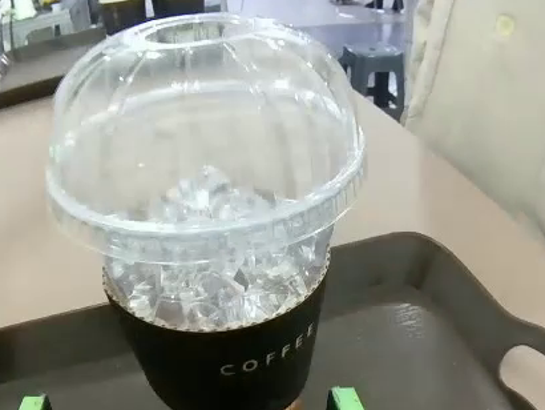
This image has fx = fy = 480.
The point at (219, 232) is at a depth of 8.4 cm.
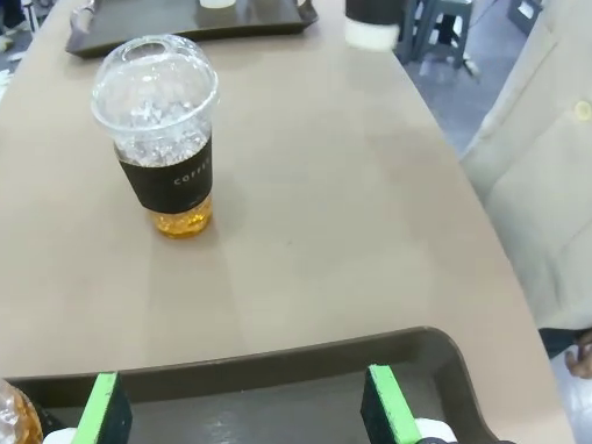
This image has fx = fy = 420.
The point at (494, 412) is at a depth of 29.3 cm.
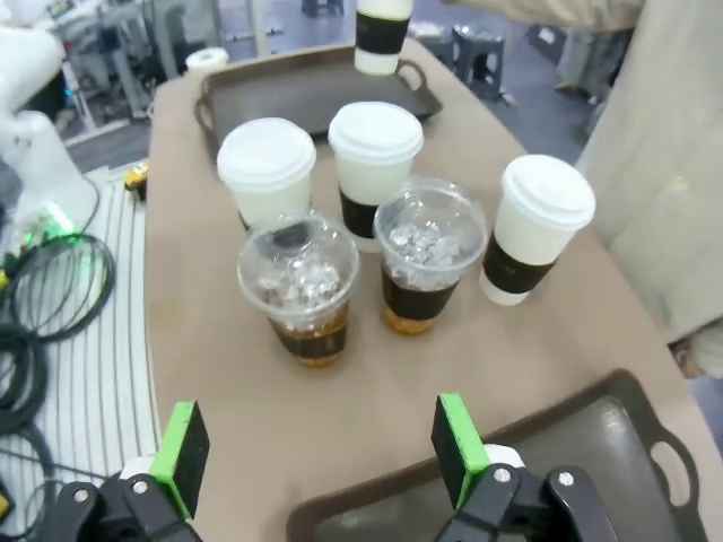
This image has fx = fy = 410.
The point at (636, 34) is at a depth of 39.5 cm.
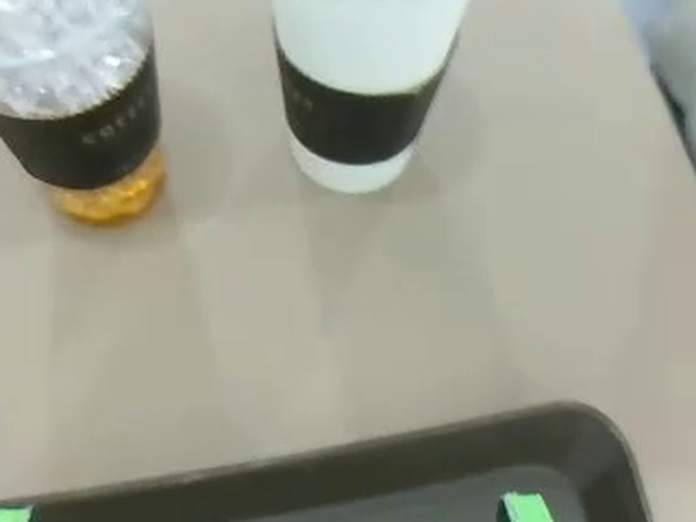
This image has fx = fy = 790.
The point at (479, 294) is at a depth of 36.5 cm.
